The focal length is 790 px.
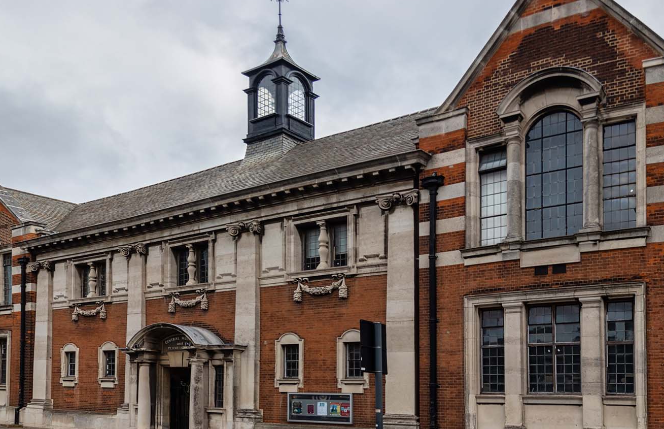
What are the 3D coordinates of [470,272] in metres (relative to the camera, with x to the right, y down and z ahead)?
(3.41, 1.42, 19.33)

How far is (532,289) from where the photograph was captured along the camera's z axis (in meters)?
18.2

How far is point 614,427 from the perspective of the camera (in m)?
16.7

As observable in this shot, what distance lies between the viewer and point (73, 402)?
30756mm

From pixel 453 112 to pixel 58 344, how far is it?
1997cm

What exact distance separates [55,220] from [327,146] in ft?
50.8

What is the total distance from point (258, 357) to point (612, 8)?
1386cm

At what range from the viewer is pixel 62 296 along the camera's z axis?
32165 millimetres

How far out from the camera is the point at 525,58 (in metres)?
19.3

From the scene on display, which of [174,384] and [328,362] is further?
[174,384]

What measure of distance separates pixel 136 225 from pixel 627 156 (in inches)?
683

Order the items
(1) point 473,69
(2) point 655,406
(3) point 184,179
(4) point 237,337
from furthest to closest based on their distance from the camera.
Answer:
1. (3) point 184,179
2. (4) point 237,337
3. (1) point 473,69
4. (2) point 655,406

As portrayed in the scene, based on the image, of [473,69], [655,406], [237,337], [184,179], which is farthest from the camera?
[184,179]

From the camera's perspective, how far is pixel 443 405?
63.4 feet

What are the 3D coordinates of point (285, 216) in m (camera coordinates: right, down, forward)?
(-1.40, 0.06, 23.87)

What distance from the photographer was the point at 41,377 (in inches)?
1271

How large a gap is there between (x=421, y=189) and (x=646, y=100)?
19.7 ft

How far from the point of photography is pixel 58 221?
119 feet

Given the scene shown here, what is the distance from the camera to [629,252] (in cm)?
1697

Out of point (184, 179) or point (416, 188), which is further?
point (184, 179)

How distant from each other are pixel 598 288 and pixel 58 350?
22.8m

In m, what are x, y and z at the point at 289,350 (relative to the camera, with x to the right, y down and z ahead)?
(-1.26, 4.03, 23.51)

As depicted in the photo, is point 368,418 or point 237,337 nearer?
point 368,418
